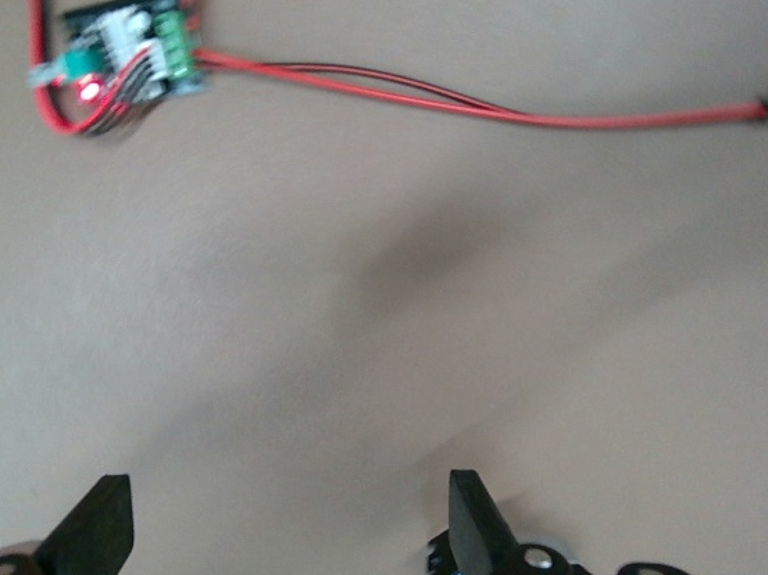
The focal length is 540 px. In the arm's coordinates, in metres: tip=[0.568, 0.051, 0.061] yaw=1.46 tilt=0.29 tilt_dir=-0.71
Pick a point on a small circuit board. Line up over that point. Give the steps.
Small circuit board: pixel (109, 32)
Where the gripper would land: (331, 373)
Offset right in the image ≈ -0.074 m
Offset up in the image ≈ 0.136 m
Image right, in the arm's axes = (cos(yaw), sin(yaw)) = (cos(1.46), sin(1.46)) = (0.111, 0.994)
Image up, in the arm's axes = (-sin(yaw), cos(yaw)) = (-0.994, 0.111)
Move = offset right · image right + offset up · image up = -0.074 · (0.111, 0.994) + 0.136 · (-0.994, 0.111) = (-0.143, -0.058) m
Target = tip + move = (0.568, 0.051) + (-0.143, -0.058) = (0.425, -0.007) m
Distance to move = √((-0.143)² + (-0.058)²) = 0.154 m
Lined up before moving (within 0.02 m)? 0.154 ≥ 0.02, so no
